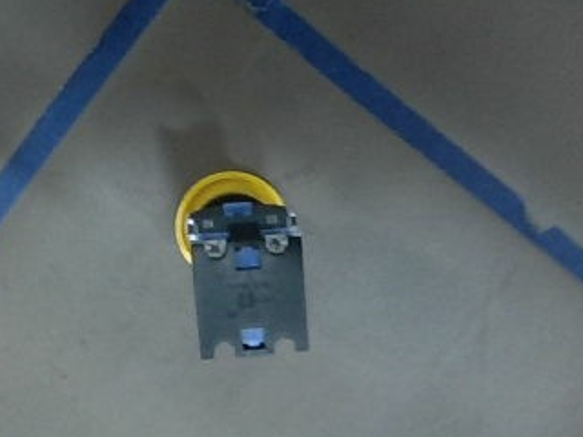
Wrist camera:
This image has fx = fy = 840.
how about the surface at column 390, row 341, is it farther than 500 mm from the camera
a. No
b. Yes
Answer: a.
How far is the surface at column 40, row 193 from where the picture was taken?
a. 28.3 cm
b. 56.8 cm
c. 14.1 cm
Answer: a.
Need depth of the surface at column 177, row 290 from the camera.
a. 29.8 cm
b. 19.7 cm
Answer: a.
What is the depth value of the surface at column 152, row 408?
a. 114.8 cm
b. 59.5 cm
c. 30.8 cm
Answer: c.
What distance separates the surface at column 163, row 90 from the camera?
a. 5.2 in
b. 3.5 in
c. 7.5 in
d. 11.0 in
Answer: d.
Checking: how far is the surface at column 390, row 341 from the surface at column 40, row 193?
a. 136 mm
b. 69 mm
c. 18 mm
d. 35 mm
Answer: a.
